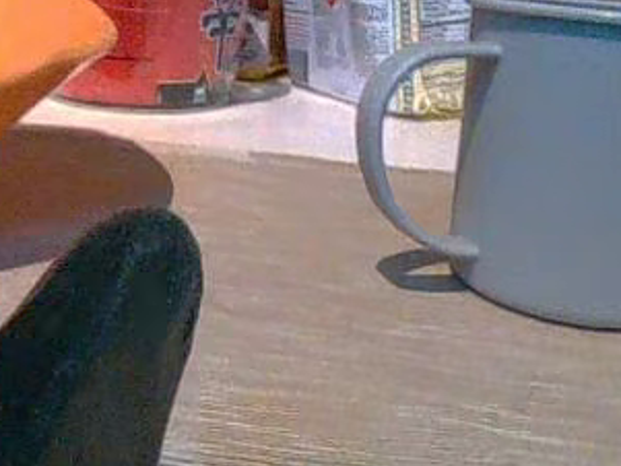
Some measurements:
What's the distance to the surface at x=9, y=388 from the camera position? [inches]
2.6
Is the surface at x=523, y=452 set back farther from the camera than the surface at x=407, y=293?
no
How much distance lies between the surface at x=9, y=388 and the surface at x=368, y=157, point to point? [inches]
5.8
What depth would a depth sensor at the camera report for the surface at x=533, y=328? [inches]
8.2
Tell me the distance between the camera and the surface at x=368, y=157. [inches]
8.1
Guess how far the surface at x=238, y=112 is from the lens. [inches]
18.7
distance camera the surface at x=380, y=13
[inches]
18.2
